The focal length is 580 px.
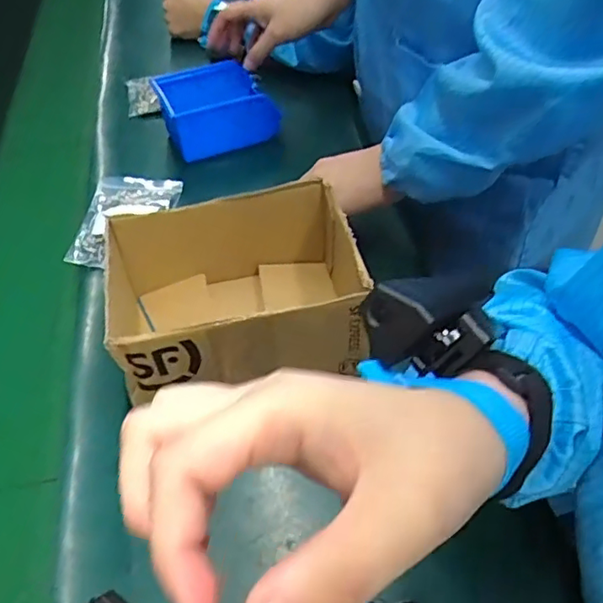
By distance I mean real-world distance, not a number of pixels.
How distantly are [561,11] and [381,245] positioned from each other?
0.923 feet

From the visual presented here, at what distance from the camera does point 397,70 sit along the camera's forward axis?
0.53 metres

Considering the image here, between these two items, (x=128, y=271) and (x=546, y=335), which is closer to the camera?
(x=546, y=335)

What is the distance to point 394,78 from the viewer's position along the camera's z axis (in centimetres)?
54.1

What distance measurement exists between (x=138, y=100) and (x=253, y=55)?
0.20 metres

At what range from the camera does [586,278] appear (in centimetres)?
29.3

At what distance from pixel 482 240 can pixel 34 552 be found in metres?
0.47

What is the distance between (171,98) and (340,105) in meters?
0.22

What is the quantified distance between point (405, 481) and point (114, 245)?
1.368 ft

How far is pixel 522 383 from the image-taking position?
240mm

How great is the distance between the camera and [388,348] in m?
0.25

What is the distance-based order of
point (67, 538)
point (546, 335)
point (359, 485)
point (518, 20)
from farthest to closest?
point (67, 538) → point (518, 20) → point (546, 335) → point (359, 485)

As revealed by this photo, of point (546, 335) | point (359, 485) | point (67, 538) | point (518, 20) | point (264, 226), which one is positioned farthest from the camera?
point (264, 226)

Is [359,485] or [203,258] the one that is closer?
[359,485]

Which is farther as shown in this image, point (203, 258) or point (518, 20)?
point (203, 258)

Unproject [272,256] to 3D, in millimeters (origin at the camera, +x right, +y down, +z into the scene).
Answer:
(-28, -44, 568)

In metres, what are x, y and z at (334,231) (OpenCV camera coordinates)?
(0.030, -0.064, 0.528)

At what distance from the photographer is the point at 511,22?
0.37 metres

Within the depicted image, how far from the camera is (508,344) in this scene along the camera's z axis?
0.883 feet

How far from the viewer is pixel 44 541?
41.7cm

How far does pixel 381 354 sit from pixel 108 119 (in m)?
0.67

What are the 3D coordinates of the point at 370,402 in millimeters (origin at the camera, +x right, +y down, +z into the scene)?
(23, 33, 190)

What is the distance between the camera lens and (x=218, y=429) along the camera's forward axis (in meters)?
0.17
